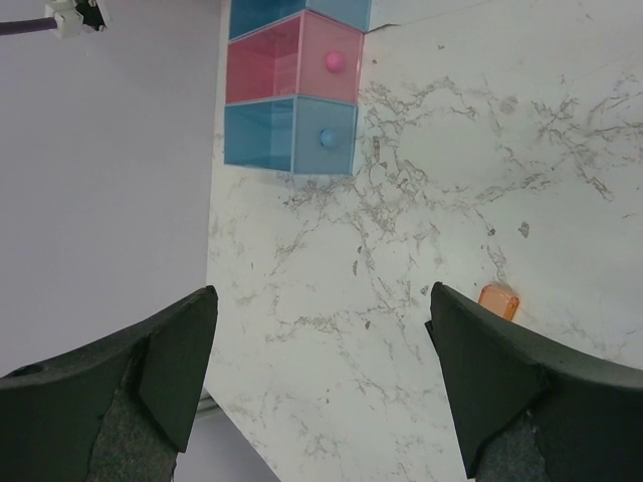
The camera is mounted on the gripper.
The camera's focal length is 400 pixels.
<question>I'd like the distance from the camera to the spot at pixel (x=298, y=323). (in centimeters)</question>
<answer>51.2 cm.</answer>
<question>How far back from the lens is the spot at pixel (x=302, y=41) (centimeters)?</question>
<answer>35.9 cm.</answer>
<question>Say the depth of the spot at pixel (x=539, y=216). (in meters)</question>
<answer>0.277 m.</answer>
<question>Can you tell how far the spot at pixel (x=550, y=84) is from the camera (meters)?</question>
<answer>0.268 m.</answer>
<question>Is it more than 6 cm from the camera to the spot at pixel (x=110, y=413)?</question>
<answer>Yes.</answer>
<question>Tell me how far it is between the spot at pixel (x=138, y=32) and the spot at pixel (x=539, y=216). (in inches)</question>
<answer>24.3 in.</answer>
